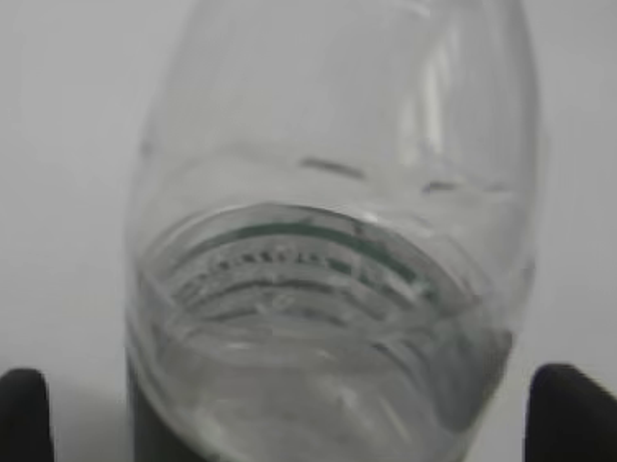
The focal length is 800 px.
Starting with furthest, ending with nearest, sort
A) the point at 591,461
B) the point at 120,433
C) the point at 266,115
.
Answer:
the point at 266,115, the point at 120,433, the point at 591,461

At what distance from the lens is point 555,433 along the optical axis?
0.100 meters

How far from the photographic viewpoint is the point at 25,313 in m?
0.228

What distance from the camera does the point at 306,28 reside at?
34.5cm

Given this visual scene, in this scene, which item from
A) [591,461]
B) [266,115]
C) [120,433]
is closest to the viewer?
[591,461]

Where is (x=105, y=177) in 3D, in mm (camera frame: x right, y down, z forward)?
(-69, -18, 271)

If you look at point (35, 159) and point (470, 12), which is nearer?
point (35, 159)

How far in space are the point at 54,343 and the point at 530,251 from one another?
0.151 metres

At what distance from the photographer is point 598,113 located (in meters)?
0.337

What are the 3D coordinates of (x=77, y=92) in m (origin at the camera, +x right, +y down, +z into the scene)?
(-0.087, -0.052, 0.299)

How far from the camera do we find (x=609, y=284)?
266 millimetres

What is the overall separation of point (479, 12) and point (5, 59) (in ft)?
0.698

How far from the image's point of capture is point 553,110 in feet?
1.082

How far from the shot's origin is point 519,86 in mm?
337

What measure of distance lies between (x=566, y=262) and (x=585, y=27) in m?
0.169

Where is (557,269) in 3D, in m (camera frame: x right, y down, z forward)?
(0.080, 0.012, 0.264)

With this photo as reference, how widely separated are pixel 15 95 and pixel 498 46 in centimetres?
20.5

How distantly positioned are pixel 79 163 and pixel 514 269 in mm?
149

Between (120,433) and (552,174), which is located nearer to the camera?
(120,433)

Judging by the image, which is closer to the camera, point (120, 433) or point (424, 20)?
point (120, 433)

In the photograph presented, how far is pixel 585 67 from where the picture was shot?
1.181 ft

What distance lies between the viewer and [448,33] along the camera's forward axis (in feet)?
1.175

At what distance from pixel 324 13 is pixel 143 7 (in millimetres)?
80
